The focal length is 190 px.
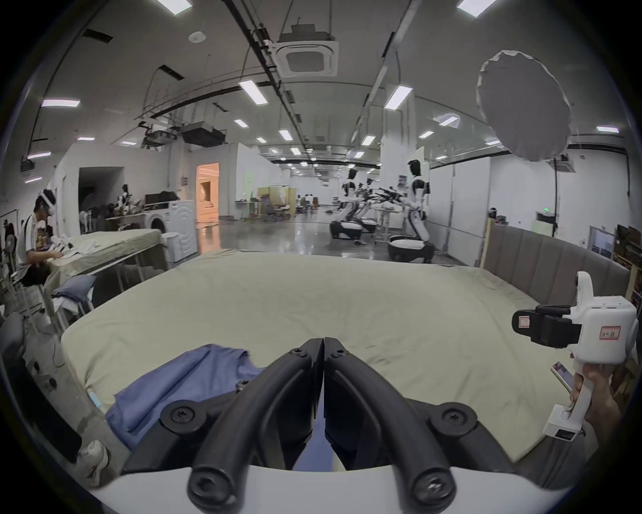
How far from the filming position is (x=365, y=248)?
350.5cm

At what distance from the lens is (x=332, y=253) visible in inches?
123.33

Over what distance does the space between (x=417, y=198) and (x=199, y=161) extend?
26.165 feet

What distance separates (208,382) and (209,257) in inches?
36.14

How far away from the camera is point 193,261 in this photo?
938 mm

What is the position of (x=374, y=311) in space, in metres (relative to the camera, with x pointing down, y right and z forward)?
(0.174, 0.173, 0.583)

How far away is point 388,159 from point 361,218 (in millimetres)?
2338

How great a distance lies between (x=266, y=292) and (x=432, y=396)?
59.6 cm

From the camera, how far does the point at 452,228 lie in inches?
116.87

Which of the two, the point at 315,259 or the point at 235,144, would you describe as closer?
the point at 315,259

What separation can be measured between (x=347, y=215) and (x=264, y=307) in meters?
3.798

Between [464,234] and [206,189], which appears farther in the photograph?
[206,189]

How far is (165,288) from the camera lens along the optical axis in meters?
0.605

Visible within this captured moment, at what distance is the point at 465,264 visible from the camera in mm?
2549

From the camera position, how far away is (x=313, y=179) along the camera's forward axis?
299.14 inches

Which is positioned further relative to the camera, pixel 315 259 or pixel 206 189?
pixel 206 189

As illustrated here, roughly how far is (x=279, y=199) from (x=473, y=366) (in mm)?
7638

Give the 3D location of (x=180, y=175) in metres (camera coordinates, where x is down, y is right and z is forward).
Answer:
(-3.212, -5.487, 5.638)

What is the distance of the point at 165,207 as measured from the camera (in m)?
1.867

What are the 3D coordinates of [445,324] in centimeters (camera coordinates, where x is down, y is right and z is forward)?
(21.2, 39.6, 50.0)

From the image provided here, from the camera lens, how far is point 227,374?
30.0 centimetres

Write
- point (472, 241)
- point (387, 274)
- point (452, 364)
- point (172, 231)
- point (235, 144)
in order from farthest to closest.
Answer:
point (235, 144) > point (472, 241) > point (172, 231) > point (387, 274) > point (452, 364)

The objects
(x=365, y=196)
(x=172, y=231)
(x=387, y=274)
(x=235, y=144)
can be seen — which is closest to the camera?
(x=387, y=274)
